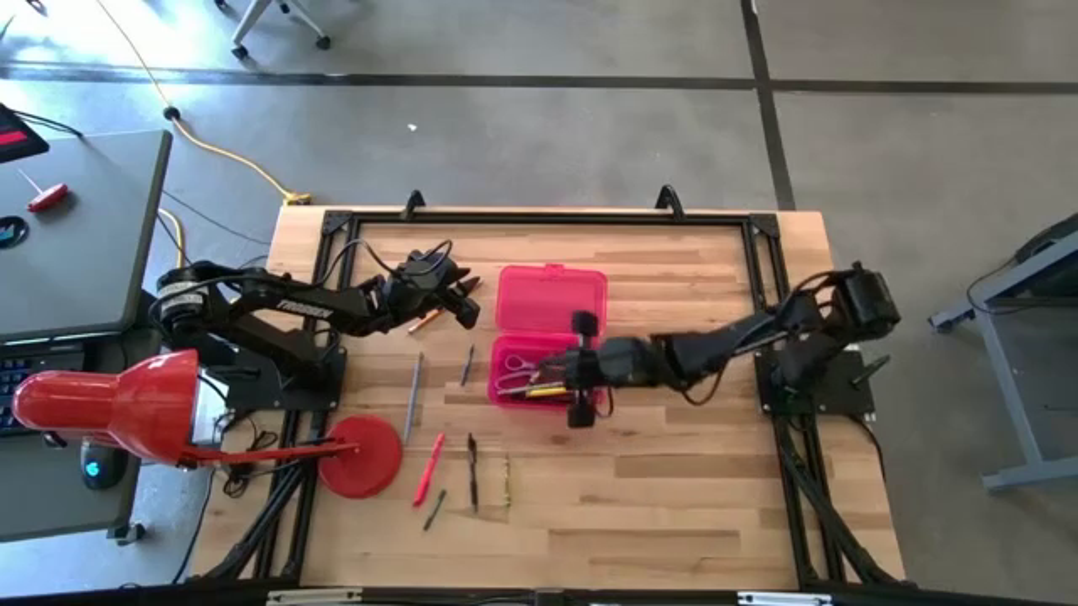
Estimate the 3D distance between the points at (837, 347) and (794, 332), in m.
0.15
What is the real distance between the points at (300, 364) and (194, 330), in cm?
22.3
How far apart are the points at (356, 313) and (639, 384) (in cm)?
45.6
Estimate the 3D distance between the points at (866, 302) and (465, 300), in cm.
61.4
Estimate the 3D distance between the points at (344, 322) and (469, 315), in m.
0.21
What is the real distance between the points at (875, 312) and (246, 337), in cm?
86.2
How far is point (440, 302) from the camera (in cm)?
97.2
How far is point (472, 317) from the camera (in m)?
0.95
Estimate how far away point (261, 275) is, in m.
0.73
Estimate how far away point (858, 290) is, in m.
0.68
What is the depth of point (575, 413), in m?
0.84
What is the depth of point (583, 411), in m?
0.84
